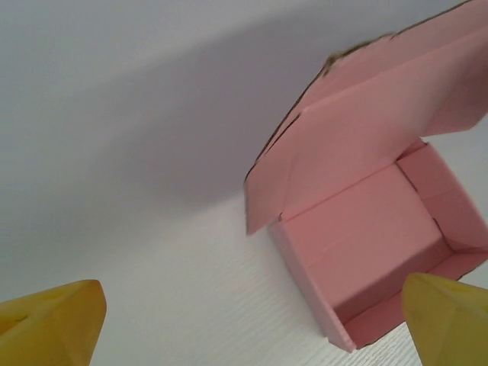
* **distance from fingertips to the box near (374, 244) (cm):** 20.9
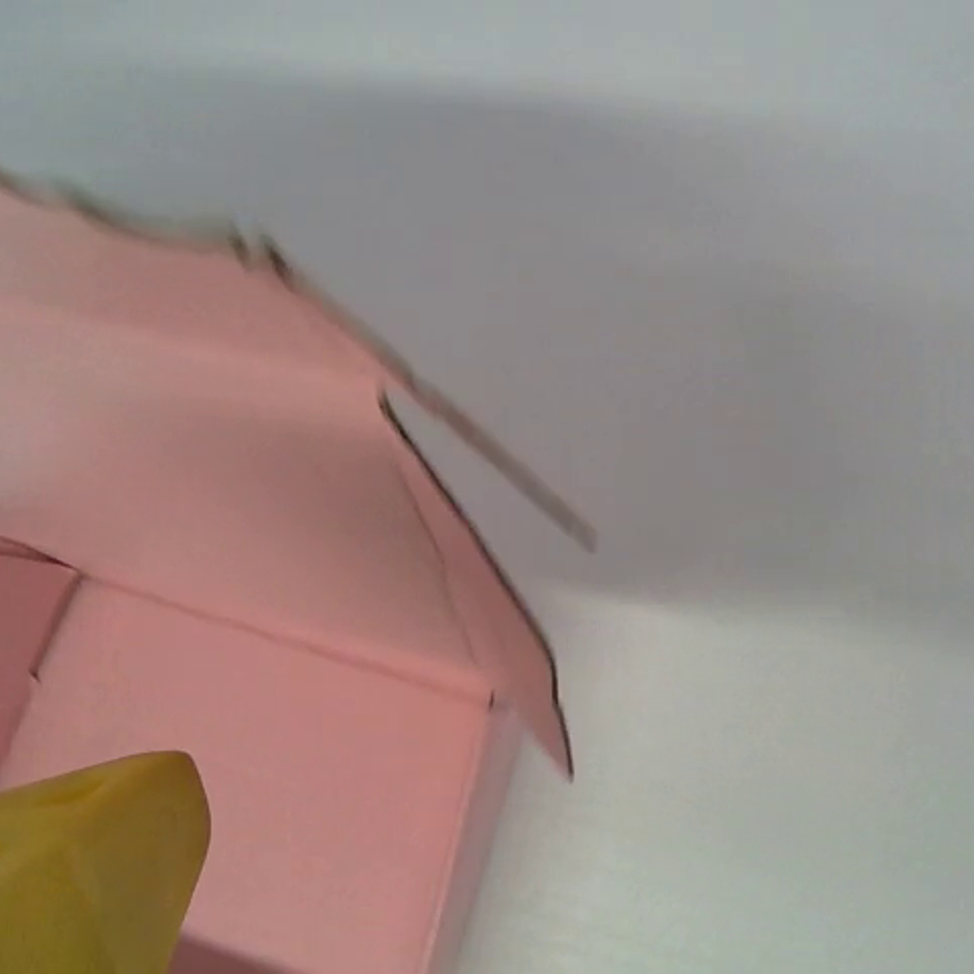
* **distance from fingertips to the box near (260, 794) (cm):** 15.8
